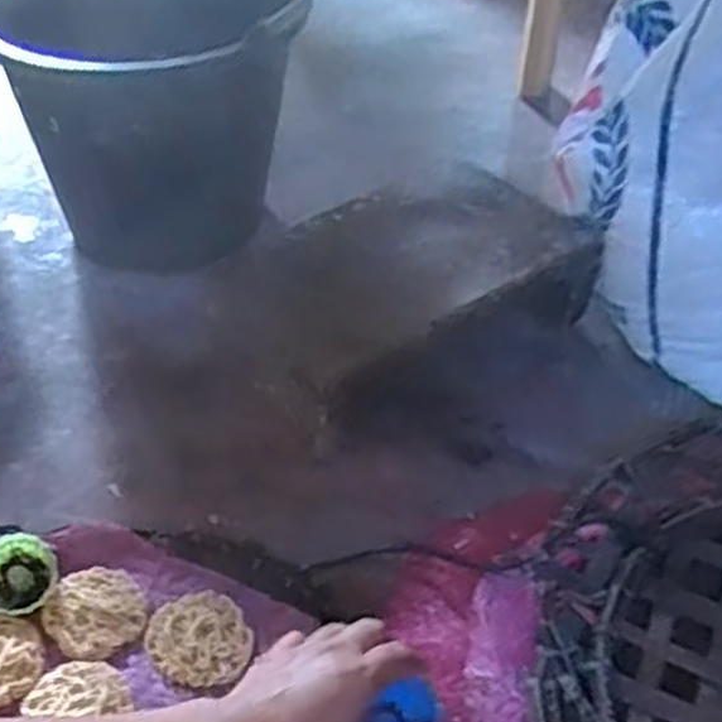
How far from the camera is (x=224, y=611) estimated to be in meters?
0.69

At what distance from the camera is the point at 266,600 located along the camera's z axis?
0.71 meters

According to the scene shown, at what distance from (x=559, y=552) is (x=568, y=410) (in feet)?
0.76

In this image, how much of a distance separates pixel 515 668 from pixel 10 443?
482 mm

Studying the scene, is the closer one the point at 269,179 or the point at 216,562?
the point at 216,562

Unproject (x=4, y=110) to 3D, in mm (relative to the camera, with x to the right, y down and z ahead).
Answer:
(-404, -283, 1096)

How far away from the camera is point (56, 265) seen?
1041 millimetres

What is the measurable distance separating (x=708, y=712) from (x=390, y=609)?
22.8 centimetres

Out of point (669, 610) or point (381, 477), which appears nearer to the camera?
point (669, 610)

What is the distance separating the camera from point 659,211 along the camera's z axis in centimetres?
84.2

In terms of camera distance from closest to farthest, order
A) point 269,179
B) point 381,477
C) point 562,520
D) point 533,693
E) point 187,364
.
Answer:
point 533,693 < point 562,520 < point 381,477 < point 187,364 < point 269,179

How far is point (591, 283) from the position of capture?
945 millimetres

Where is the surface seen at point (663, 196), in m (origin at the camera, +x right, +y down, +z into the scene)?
(0.234, -0.126, 0.835)

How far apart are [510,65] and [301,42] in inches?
10.69

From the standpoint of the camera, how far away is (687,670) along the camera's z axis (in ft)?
2.00

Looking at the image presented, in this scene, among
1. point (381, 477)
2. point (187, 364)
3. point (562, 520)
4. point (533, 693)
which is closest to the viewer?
point (533, 693)

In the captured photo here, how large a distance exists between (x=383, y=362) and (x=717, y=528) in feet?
0.90

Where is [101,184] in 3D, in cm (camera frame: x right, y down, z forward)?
(-26.5, -17.9, 99.1)

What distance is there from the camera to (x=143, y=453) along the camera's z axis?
2.799 feet

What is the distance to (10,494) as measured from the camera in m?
0.78

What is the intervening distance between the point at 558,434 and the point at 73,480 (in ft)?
1.40

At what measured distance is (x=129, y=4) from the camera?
3.576 ft
